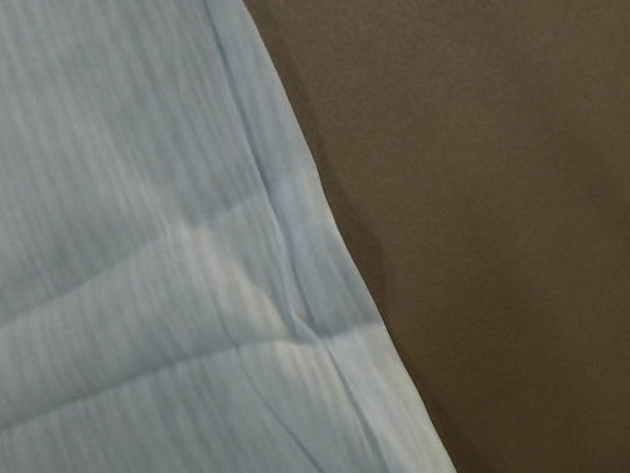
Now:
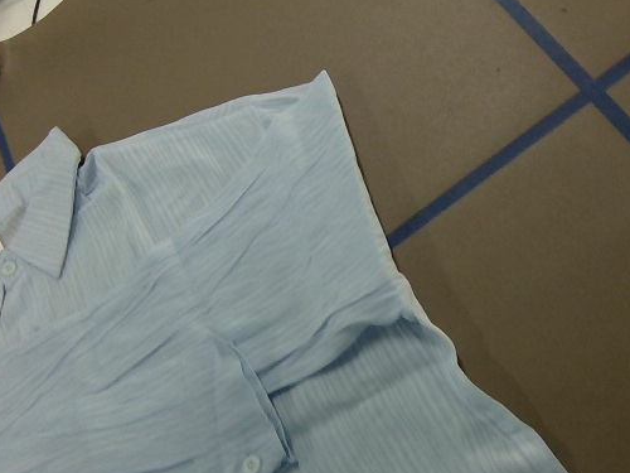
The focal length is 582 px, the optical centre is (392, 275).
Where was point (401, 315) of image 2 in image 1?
out of view
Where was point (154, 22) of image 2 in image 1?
out of view
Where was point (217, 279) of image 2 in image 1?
out of view
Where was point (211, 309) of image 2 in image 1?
out of view
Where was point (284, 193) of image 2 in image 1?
out of view
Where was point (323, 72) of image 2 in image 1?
out of view
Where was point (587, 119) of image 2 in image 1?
out of view
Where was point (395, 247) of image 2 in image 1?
out of view
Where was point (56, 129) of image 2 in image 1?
out of view
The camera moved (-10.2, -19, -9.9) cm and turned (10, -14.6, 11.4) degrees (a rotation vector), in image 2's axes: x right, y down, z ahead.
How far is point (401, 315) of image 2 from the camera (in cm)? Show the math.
In image 1: out of view, so can't triangulate
Estimated depth ≈ 35.4 cm
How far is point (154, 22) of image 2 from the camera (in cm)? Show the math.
In image 1: out of view, so can't triangulate
Estimated depth ≈ 49.9 cm
